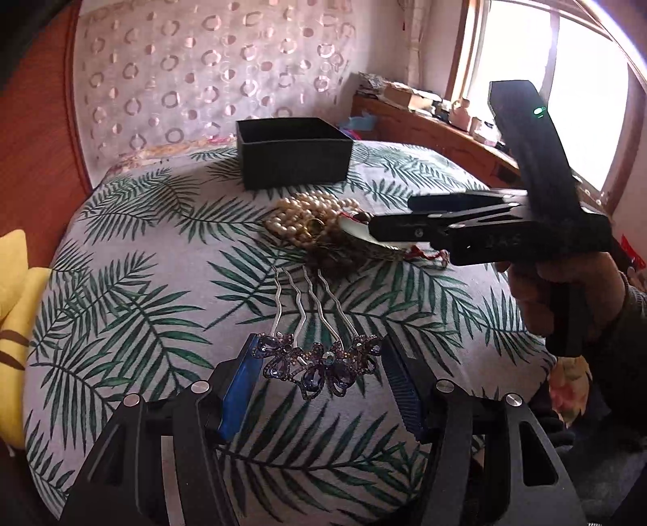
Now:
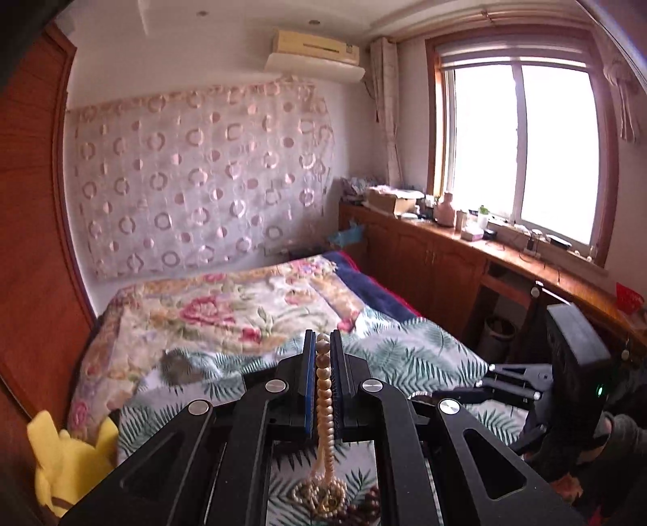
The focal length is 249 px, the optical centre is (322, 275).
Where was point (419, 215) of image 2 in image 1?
[433, 115]
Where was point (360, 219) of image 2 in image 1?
[373, 110]
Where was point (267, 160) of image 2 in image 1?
[284, 46]
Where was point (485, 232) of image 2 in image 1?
[498, 142]
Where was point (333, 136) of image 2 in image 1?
[355, 34]
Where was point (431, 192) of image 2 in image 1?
[449, 98]
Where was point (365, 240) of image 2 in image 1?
[376, 132]
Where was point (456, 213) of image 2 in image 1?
[471, 118]
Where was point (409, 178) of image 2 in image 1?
[429, 84]
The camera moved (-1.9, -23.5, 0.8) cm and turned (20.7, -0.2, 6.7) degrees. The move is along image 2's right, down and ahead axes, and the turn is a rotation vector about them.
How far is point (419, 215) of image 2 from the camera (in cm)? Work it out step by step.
Same point in image 1: (433, 115)
Lens distortion: too large to triangulate
Estimated depth ≈ 177.3 cm
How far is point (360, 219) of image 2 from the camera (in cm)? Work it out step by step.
Same point in image 1: (373, 110)
Lens distortion: too large to triangulate
Estimated depth ≈ 210.0 cm
